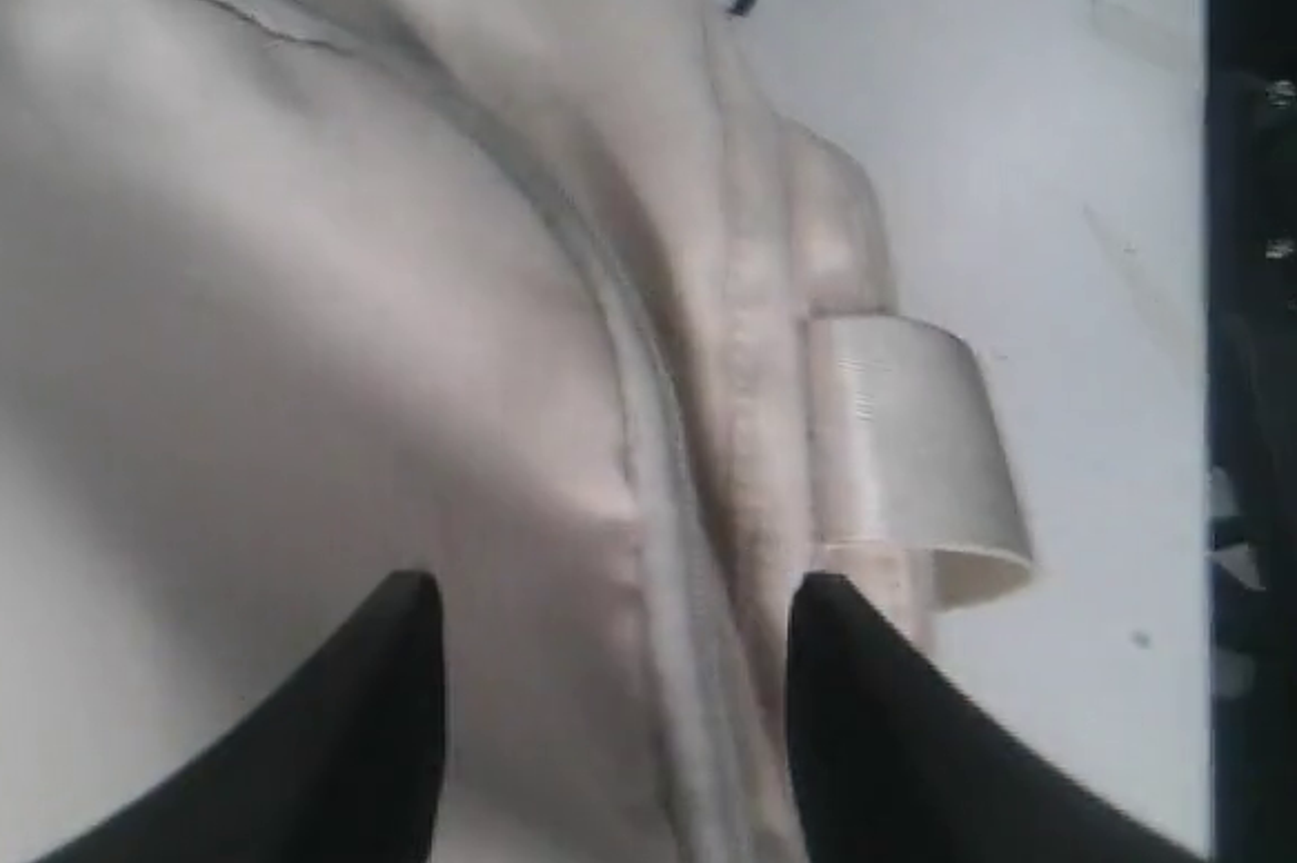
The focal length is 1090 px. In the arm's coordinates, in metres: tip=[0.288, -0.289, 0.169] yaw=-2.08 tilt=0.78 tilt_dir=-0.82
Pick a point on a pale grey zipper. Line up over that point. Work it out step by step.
Pale grey zipper: pixel (664, 546)
Going straight down, the gripper lands at: (539, 683)
Offset right in the image ≈ 0.018 m
Offset up in the image ≈ 0.019 m
Image right, in the arm's axes = (cos(yaw), sin(yaw)) = (cos(-2.08), sin(-2.08)) = (-0.487, -0.873)
Image up, in the arm's axes = (-sin(yaw), cos(yaw)) = (0.873, -0.487)
Move = offset right * image right + offset up * image up = 0.018 * (-0.487, -0.873) + 0.019 * (0.873, -0.487) = (0.008, -0.025) m
Target = tip + move = (0.288, -0.289) + (0.008, -0.025) = (0.296, -0.314) m
Distance to move = sqrt(0.008^2 + (-0.025)^2) = 0.026 m
Already lined up (within 0.02 m)? 0.026 >= 0.02, so no
